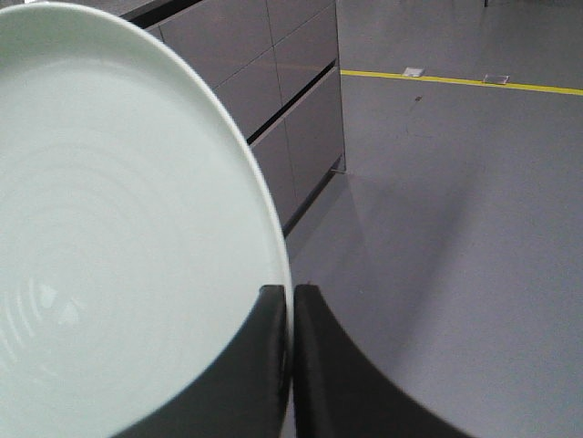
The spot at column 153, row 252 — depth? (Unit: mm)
149

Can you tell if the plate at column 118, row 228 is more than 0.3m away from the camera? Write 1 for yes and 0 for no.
0

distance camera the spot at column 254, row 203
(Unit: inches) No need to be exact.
5

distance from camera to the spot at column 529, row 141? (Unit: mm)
1945

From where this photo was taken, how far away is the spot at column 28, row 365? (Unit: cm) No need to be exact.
16

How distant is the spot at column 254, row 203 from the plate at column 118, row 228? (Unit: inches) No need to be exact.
2

